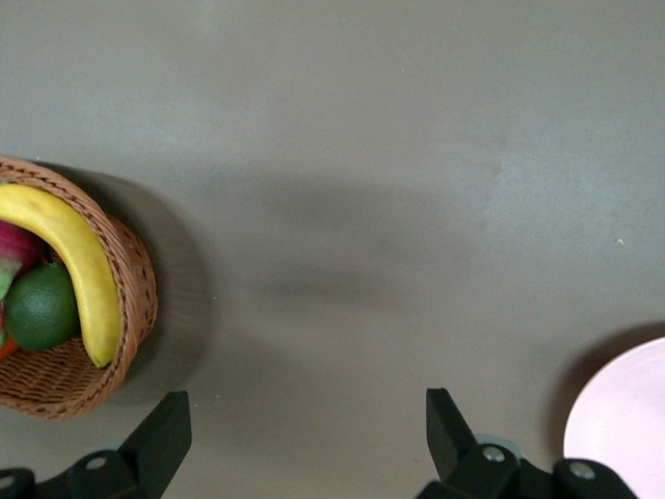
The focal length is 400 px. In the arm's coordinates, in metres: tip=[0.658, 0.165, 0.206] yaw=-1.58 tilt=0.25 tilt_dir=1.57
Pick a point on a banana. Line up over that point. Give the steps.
Banana: at (31, 208)
Going straight down, the gripper lands at: (377, 290)
Error right in the picture ≈ -0.293 m
Error up in the picture ≈ 0.079 m
Picture right, in the arm's axes = (cos(yaw), sin(yaw)) = (cos(-1.58), sin(-1.58)) = (-0.009, -1.000)
Picture up, in the arm's axes = (-sin(yaw), cos(yaw)) = (1.000, -0.009)
Move = error right * picture right + error up * picture up = -0.293 * (-0.009, -1.000) + 0.079 * (1.000, -0.009) = (0.082, 0.292) m
New position = tip + move = (0.658, 0.165) + (0.082, 0.292) = (0.740, 0.457) m
Distance to move = sqrt(0.082^2 + 0.292^2) = 0.303 m
Lined up already (within 0.02 m)? 0.303 >= 0.02, so no
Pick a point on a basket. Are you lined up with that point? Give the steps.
Basket: at (56, 384)
Going straight down, the gripper lands at: (377, 290)
Error right in the picture ≈ -0.325 m
Error up in the picture ≈ -0.101 m
Picture right, in the arm's axes = (cos(yaw), sin(yaw)) = (cos(-1.58), sin(-1.58)) = (-0.009, -1.000)
Picture up, in the arm's axes = (-sin(yaw), cos(yaw)) = (1.000, -0.009)
Move = error right * picture right + error up * picture up = -0.325 * (-0.009, -1.000) + (-0.101) * (1.000, -0.009) = (-0.098, 0.326) m
New position = tip + move = (0.658, 0.165) + (-0.098, 0.326) = (0.560, 0.491) m
Distance to move = sqrt((-0.098)^2 + 0.326^2) = 0.340 m
Lined up (within 0.02 m)? 0.340 >= 0.02, so no
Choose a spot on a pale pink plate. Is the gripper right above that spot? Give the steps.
Pale pink plate: at (615, 426)
Going straight down, the gripper lands at: (377, 290)
Error right in the picture ≈ 0.193 m
Error up in the picture ≈ -0.101 m
Picture right, in the arm's axes = (cos(yaw), sin(yaw)) = (cos(-1.58), sin(-1.58)) = (-0.009, -1.000)
Picture up, in the arm's axes = (-sin(yaw), cos(yaw)) = (1.000, -0.009)
Move = error right * picture right + error up * picture up = 0.193 * (-0.009, -1.000) + (-0.101) * (1.000, -0.009) = (-0.103, -0.192) m
New position = tip + move = (0.658, 0.165) + (-0.103, -0.192) = (0.555, -0.027) m
Distance to move = sqrt((-0.103)^2 + (-0.192)^2) = 0.218 m
Lined up (within 0.02 m)? 0.218 >= 0.02, so no
